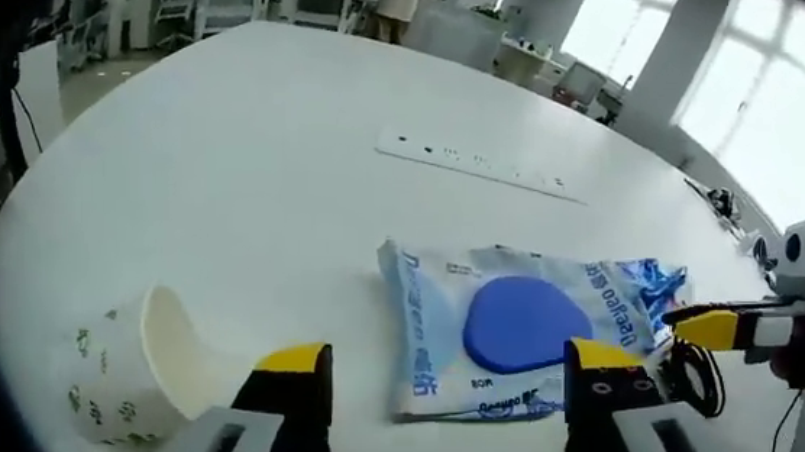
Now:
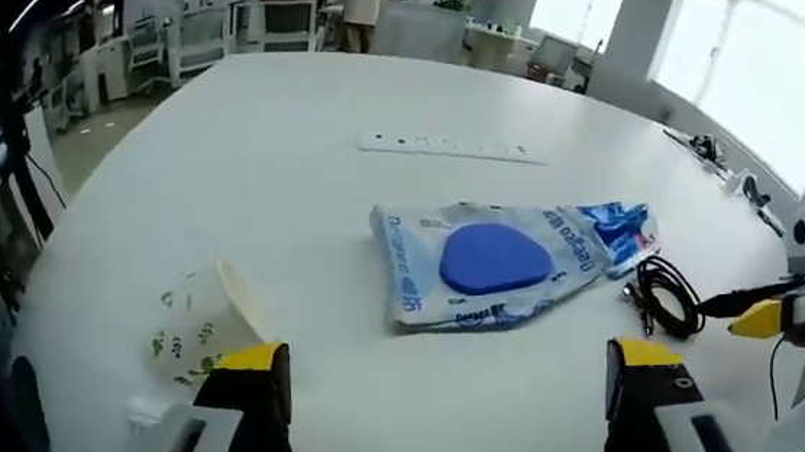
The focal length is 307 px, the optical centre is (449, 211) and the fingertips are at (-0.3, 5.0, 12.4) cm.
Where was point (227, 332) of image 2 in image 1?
[153, 416]
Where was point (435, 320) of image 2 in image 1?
[452, 410]
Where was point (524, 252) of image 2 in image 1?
[564, 319]
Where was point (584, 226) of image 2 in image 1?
[628, 290]
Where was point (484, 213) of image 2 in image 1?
[522, 262]
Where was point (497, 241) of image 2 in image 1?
[535, 301]
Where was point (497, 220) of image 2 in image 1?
[536, 274]
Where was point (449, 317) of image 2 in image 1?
[470, 407]
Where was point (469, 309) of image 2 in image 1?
[496, 395]
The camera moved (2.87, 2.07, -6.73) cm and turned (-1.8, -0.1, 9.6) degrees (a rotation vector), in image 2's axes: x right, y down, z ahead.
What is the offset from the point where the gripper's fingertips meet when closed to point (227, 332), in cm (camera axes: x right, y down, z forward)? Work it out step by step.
Match in image 1: (153, 416)
Lens distortion: too large to triangulate
Estimated depth: about 11.7 cm
Right of the camera: about -11.4 cm
Down from the camera: about 6.2 cm
Offset = (right, down, depth) - fingertips = (-11.4, 6.2, 11.7) - (-0.3, 5.0, 12.4) = (-11.1, 1.2, -0.7) cm
Between the fingers? no
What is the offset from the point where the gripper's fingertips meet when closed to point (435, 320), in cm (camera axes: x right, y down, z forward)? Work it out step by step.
Match in image 1: (452, 410)
Lens distortion: too large to triangulate
Estimated depth: about 20.6 cm
Right of the camera: about -1.0 cm
Down from the camera: about 7.7 cm
Offset = (right, down, depth) - fingertips = (-1.0, 7.7, 20.6) - (-0.3, 5.0, 12.4) = (-0.7, 2.7, 8.2) cm
Between the fingers? no
